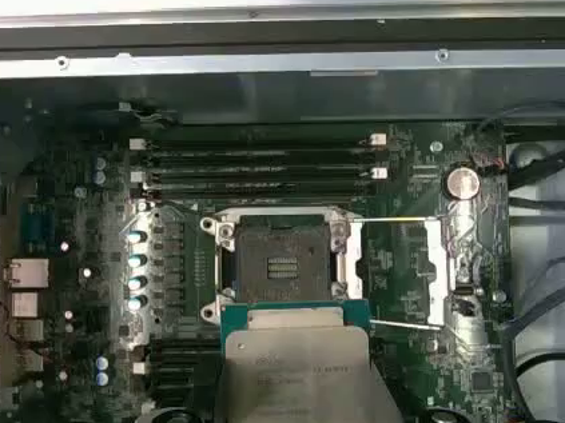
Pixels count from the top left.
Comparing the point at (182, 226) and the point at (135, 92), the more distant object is the point at (182, 226).
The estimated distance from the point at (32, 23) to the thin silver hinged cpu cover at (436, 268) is 318 mm.
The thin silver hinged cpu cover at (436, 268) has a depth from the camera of 336 mm.
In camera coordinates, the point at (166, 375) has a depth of 329 mm.
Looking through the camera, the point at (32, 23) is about 356 mm away.
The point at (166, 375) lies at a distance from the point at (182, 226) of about 92 mm.
